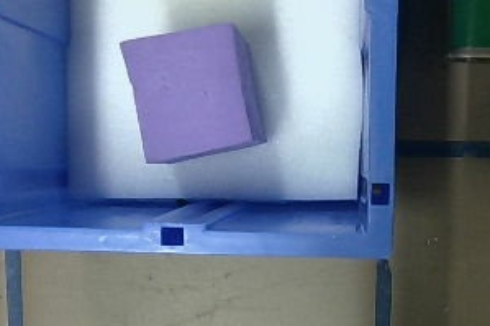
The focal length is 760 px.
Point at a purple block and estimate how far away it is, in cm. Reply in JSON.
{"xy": [195, 118], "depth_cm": 37.6}
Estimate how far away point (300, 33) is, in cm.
40.9
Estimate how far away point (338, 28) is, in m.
0.409
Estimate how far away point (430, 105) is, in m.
0.457
